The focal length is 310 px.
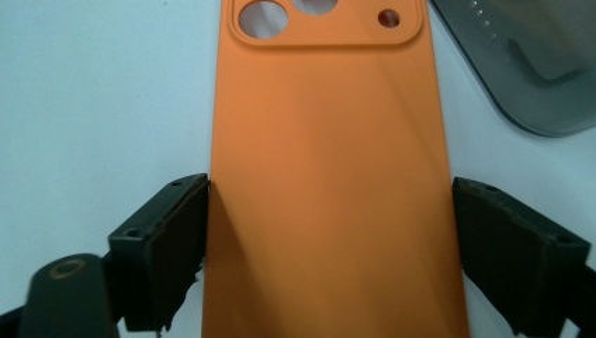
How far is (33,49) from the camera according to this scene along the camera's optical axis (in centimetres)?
11.8

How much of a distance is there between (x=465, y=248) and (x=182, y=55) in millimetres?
114

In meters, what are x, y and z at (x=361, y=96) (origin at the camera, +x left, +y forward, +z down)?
(-0.018, 0.088, -0.021)

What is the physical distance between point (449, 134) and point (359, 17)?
2.01 inches

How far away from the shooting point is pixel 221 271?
0.076m

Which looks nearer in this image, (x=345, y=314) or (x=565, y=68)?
(x=345, y=314)

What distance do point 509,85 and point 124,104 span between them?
141mm

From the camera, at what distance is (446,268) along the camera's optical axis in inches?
2.99

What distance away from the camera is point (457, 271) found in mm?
76

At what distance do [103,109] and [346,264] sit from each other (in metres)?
0.101

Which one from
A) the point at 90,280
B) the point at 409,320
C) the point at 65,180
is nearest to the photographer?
the point at 90,280

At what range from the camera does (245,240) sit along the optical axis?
0.255ft

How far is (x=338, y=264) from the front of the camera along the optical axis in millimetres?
76

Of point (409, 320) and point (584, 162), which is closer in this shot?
point (409, 320)

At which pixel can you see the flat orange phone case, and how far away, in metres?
(331, 176), 0.082 metres

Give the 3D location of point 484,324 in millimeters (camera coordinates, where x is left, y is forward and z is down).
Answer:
(-51, 83, 43)

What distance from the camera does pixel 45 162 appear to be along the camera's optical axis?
0.106 metres

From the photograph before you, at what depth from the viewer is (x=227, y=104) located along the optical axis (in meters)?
0.088
